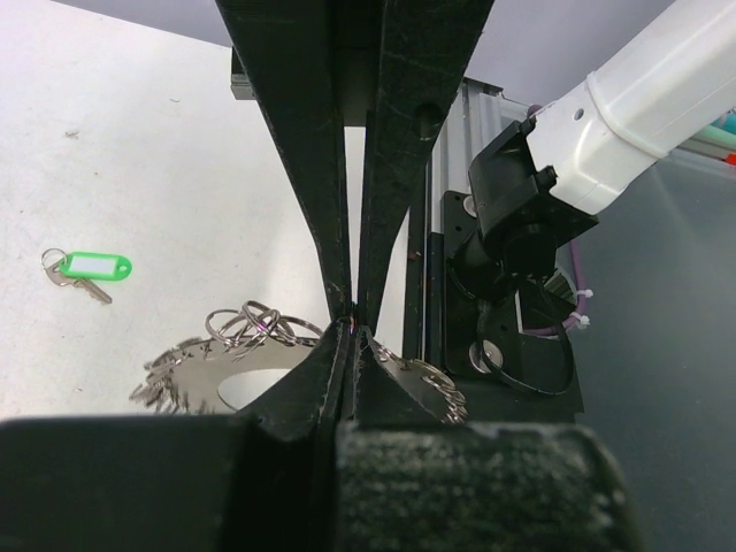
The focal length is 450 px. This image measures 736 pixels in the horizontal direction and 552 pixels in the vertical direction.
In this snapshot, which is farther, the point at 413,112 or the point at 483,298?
the point at 483,298

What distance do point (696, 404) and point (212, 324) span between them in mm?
433

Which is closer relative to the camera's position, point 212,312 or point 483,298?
point 212,312

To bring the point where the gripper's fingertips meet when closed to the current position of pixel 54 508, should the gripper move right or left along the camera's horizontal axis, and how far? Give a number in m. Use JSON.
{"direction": "left", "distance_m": 0.016}

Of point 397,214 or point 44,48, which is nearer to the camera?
point 397,214

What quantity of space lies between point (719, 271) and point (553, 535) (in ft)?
2.051

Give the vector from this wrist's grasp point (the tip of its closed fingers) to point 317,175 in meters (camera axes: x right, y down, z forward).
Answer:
(-0.007, -0.045, -0.032)

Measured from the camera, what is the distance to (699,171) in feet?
2.001

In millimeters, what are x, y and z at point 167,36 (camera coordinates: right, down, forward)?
(-219, -271, 495)

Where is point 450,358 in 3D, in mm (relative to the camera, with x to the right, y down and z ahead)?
(68, 62, 364)

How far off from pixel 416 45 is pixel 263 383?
0.269 m

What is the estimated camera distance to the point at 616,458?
0.365 m

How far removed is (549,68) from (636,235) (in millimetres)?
230

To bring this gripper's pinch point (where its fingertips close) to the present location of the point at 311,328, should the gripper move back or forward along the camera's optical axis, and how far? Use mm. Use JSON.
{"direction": "forward", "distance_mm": 194}

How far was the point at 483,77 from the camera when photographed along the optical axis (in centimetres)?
57.4

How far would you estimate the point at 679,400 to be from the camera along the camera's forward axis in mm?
408

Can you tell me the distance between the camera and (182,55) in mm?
484

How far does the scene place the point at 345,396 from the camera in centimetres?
8.8

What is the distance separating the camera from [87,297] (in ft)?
1.081

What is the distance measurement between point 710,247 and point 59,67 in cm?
73.5

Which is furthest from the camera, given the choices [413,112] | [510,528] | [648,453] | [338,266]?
[648,453]

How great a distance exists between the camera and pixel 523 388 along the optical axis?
35.6cm

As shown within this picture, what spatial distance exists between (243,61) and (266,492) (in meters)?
0.086

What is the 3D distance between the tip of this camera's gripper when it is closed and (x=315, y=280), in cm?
23.7

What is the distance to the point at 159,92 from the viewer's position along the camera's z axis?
0.449 meters

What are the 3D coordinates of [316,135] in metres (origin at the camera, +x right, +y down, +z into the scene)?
(-0.012, -0.035, 0.109)

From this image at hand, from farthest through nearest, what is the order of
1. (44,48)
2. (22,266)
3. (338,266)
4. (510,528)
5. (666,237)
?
1. (666,237)
2. (44,48)
3. (22,266)
4. (338,266)
5. (510,528)
